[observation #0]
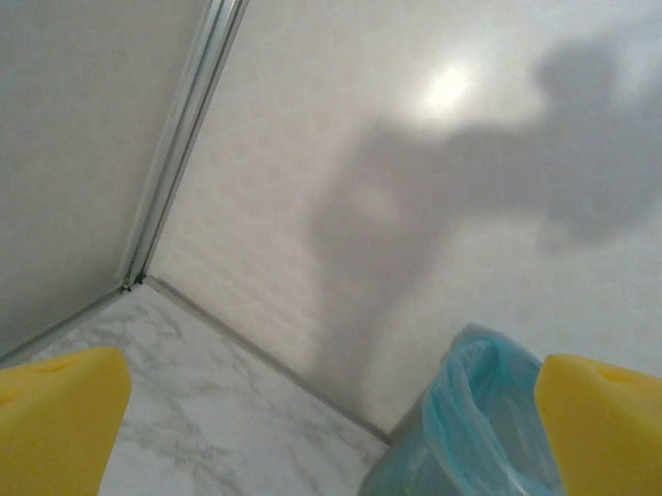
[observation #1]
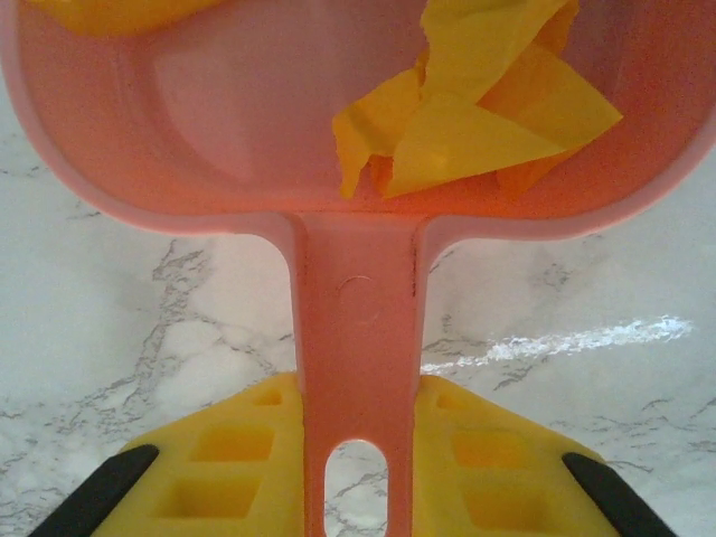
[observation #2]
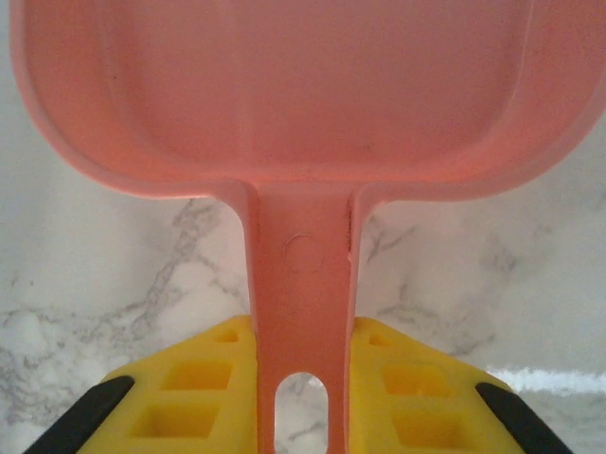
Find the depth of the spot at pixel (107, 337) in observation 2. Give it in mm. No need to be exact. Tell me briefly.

That's 148 mm.

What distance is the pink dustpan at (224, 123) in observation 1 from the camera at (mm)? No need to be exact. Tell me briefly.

113 mm or so.

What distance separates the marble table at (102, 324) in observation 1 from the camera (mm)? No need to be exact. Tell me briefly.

Its depth is about 131 mm.

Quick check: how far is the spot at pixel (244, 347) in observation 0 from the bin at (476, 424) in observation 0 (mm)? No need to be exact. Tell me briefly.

441 mm or so.

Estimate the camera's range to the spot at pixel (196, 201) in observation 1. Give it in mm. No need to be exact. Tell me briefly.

Depth: 109 mm.

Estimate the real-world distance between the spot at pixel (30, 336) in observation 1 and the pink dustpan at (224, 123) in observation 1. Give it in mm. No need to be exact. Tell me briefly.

I'd say 92 mm.

